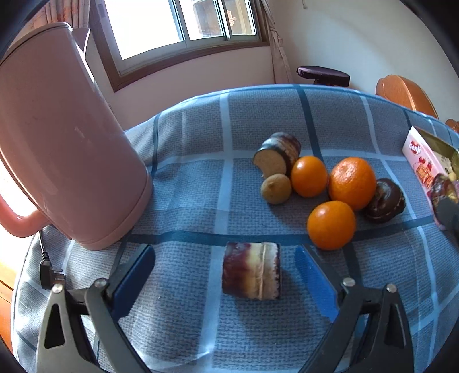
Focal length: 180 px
How far is the small brown fruit seen at x=276, y=189 to the blue checked cloth seen at x=186, y=186? Use centimetres.
=> About 9 centimeters.
I'd like to know the width of the small brown fruit seen at x=276, y=189. Use centimetres.
=> 3 centimeters, roughly.
closer one? the blue checked cloth seen at x=186, y=186 / the small brown fruit seen at x=276, y=189
=> The small brown fruit sits closer.
